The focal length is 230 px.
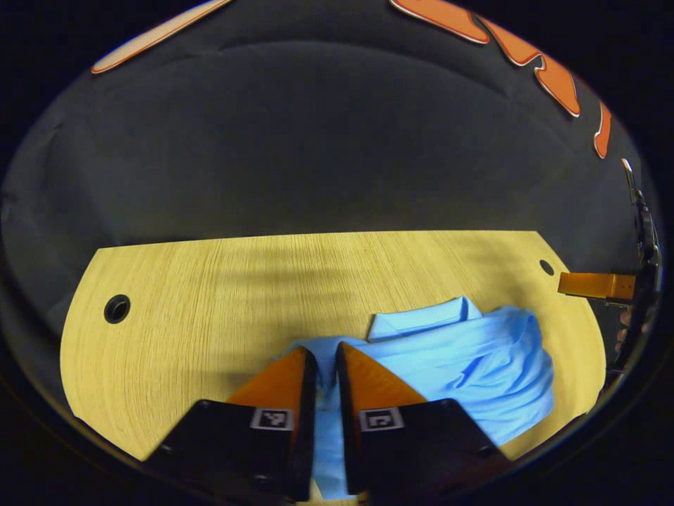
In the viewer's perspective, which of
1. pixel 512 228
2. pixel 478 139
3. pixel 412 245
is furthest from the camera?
pixel 512 228

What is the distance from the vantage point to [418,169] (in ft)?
0.868

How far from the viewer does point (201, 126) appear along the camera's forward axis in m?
0.172

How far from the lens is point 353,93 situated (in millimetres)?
172

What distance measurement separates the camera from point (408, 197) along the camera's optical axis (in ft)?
1.019

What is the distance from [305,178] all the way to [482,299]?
1.086 ft

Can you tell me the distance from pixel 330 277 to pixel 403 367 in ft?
0.543

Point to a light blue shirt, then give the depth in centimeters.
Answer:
(474, 358), 20.8 centimeters

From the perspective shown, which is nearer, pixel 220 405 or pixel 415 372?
pixel 220 405

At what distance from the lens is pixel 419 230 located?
40.4 centimetres

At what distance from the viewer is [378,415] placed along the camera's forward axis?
6.1 cm

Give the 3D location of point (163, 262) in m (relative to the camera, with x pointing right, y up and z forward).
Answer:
(-0.283, -0.016, 0.286)

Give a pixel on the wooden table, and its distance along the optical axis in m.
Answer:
(193, 337), 0.211 m

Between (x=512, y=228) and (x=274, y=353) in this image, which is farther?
(x=512, y=228)

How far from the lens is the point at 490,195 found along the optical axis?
1.028 feet

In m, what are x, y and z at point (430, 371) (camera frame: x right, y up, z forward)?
(0.104, -0.146, 0.200)

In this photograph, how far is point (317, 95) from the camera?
0.557ft

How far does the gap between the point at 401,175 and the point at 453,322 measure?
22.8cm

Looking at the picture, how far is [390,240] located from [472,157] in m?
0.207
